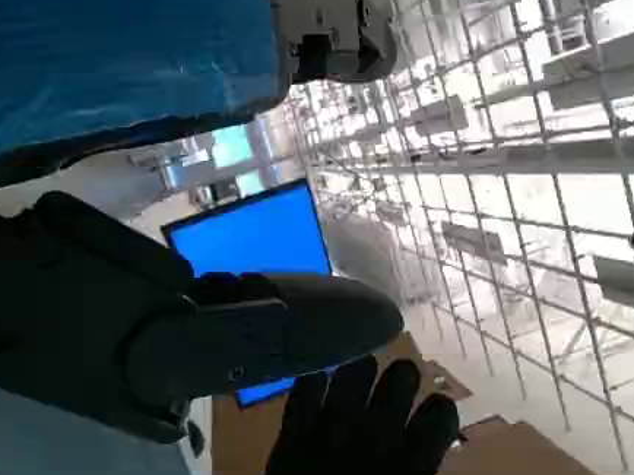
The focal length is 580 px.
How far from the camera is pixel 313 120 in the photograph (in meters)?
5.737

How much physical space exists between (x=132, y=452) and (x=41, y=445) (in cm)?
15.8

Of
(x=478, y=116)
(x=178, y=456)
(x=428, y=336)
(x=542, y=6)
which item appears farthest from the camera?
(x=428, y=336)

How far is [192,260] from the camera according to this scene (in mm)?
1297

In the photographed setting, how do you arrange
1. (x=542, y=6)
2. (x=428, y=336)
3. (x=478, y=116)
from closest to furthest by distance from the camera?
(x=542, y=6) < (x=478, y=116) < (x=428, y=336)

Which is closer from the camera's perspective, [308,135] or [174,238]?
[174,238]

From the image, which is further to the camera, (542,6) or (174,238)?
(542,6)

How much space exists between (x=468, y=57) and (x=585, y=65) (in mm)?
1066

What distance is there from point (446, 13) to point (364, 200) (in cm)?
223.9

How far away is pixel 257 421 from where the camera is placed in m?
3.741

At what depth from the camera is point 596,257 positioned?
3454 millimetres

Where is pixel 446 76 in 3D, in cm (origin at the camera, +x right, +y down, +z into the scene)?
(96.3, -120.2, 428.0)

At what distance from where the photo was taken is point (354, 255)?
19.324 ft

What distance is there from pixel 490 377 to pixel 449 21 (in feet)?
9.224

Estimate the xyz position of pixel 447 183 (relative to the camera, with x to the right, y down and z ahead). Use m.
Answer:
(1.078, -0.449, 4.783)

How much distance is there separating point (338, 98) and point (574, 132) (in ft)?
9.470

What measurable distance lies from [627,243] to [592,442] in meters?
1.492

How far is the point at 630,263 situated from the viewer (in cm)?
321.2

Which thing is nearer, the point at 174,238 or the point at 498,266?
the point at 174,238

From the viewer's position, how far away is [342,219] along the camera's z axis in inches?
230.44

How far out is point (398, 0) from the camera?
15.183ft

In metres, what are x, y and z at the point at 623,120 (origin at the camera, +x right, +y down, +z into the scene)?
(1.512, -0.579, 2.864)

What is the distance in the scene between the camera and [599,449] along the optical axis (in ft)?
12.429
